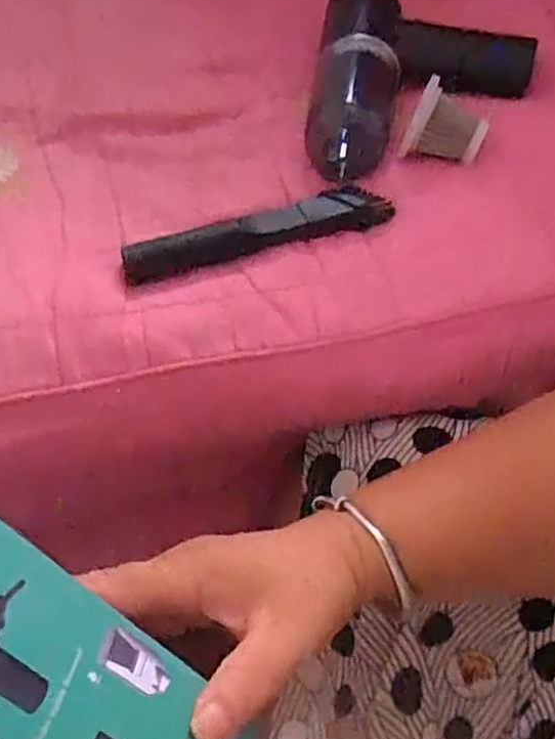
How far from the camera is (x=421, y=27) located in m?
0.503

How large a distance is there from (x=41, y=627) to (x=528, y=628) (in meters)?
0.270

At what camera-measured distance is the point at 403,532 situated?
0.368 metres

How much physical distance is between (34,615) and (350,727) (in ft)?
0.798

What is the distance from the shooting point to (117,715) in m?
0.233

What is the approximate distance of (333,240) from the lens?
0.426 m

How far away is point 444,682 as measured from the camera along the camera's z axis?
0.398m

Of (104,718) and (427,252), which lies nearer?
(104,718)

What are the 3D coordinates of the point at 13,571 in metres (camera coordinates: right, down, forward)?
(-0.085, 0.066, 0.227)

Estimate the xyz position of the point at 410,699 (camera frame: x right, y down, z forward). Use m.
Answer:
(0.075, 0.186, 0.394)

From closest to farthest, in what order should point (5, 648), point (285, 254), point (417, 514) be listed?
point (5, 648) → point (417, 514) → point (285, 254)

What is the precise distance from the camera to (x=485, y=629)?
15.53 inches

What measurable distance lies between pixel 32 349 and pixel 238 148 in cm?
20.6

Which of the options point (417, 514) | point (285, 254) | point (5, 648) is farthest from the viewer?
point (285, 254)

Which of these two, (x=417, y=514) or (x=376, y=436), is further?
(x=376, y=436)

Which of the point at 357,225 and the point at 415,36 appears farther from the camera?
the point at 415,36

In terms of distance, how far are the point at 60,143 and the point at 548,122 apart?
330mm

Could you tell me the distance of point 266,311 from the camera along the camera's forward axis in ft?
1.312

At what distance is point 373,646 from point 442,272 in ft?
0.732

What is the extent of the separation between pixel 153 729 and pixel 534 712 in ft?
0.767

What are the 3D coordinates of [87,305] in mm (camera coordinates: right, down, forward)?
(-106, -36, 396)

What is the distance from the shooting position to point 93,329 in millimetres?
388

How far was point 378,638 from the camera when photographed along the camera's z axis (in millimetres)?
407
